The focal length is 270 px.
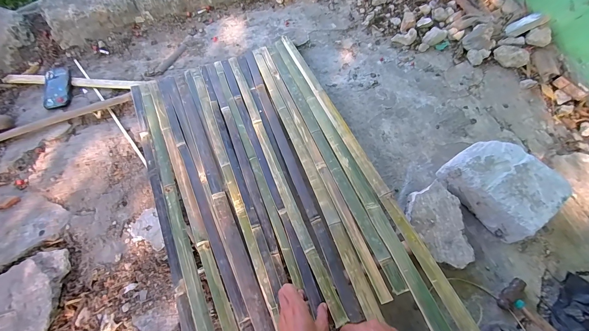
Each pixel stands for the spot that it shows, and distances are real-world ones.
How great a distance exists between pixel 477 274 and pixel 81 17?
1.590 meters

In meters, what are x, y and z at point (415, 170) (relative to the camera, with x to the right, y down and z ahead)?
(0.349, 0.014, 0.770)

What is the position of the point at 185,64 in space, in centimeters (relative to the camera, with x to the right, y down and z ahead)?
(-41.2, -38.1, 100.7)

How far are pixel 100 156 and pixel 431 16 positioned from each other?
51.28 inches

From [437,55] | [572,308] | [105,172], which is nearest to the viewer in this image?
[572,308]

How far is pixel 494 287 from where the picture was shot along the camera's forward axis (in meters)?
0.619

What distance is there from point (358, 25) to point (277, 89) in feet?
1.654

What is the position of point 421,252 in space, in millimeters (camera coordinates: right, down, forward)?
(271, 185, 570)

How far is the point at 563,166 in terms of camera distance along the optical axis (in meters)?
0.759

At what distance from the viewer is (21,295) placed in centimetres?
61.9

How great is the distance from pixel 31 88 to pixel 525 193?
62.78 inches

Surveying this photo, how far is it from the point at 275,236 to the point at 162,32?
984 mm

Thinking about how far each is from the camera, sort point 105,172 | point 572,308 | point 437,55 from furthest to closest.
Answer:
1. point 437,55
2. point 105,172
3. point 572,308

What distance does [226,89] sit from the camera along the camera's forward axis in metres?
0.890

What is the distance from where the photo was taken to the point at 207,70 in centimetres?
94.8

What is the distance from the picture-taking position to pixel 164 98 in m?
0.887

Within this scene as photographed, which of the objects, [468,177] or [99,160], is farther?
[99,160]

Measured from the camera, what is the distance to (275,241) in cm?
62.3

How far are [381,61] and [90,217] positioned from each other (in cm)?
107.4

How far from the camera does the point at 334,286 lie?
562 millimetres

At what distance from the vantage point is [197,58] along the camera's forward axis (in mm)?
1016

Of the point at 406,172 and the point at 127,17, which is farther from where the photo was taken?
the point at 127,17

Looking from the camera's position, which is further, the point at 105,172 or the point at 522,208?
the point at 105,172
